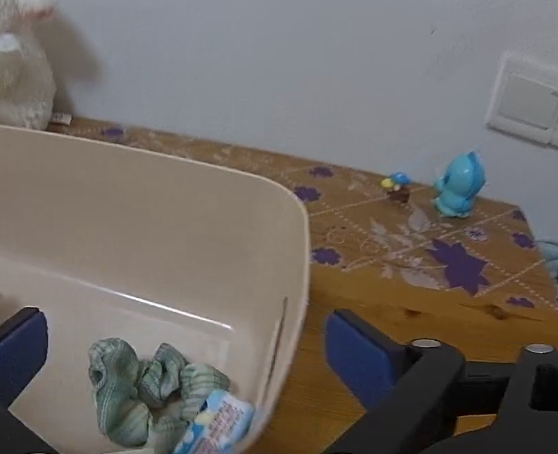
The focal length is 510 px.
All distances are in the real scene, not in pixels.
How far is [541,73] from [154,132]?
464 millimetres

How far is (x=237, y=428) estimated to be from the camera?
0.225 metres

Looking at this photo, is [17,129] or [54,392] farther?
[17,129]

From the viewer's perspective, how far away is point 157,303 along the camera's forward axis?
1.189 feet

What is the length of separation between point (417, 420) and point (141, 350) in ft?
0.923

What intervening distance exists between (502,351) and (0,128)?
1.364 ft

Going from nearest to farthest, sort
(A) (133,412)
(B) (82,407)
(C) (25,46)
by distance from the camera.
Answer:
1. (A) (133,412)
2. (B) (82,407)
3. (C) (25,46)

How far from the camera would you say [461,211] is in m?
0.550

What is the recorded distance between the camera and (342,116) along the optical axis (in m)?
0.578

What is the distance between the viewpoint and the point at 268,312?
318mm

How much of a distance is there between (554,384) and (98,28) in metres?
0.593

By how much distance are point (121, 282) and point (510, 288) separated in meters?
0.352

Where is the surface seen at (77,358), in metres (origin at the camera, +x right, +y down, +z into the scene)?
(-0.128, 0.087, 0.311)

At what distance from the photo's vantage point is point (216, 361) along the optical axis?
0.333 meters

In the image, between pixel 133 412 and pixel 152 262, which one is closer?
pixel 133 412

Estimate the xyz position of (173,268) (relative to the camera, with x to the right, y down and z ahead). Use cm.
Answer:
(-7.2, 2.8, 34.9)

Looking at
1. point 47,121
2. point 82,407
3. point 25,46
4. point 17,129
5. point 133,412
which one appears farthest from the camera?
point 47,121

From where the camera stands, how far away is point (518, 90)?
0.529 metres

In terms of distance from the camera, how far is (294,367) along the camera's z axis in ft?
1.145

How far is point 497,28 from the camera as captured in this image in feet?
1.642

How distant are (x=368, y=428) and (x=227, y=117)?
0.550 m

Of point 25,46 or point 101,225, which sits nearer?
point 101,225

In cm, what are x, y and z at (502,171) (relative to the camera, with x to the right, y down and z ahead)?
(27.2, -6.3, 58.7)
